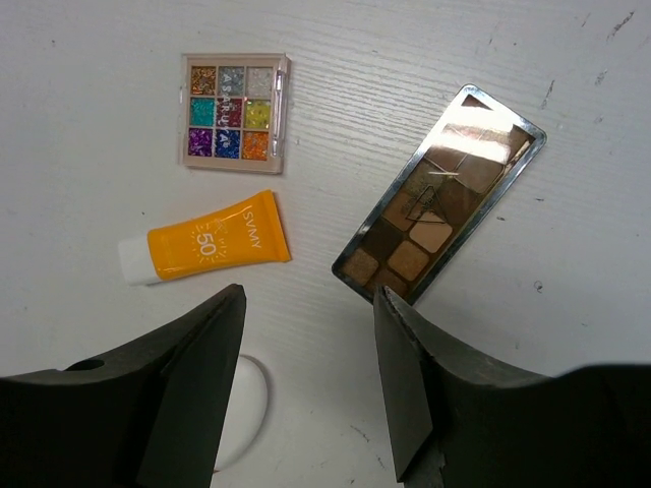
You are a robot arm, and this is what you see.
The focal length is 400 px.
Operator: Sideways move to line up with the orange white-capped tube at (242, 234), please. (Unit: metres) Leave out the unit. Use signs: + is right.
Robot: -0.05
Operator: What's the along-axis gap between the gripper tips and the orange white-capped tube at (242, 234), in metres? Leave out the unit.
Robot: 0.08
